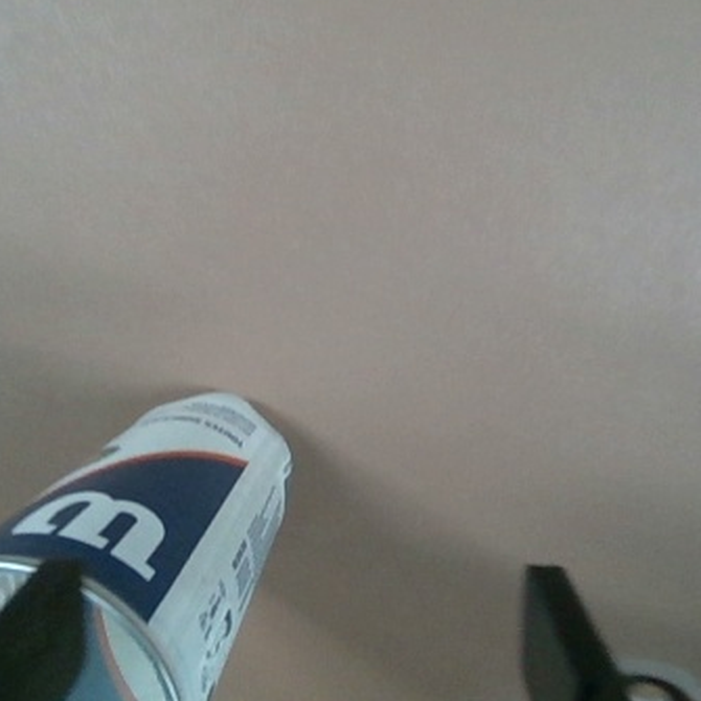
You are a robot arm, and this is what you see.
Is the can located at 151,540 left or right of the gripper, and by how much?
1.6 inches to the left
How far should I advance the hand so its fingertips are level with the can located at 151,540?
1.4 inches
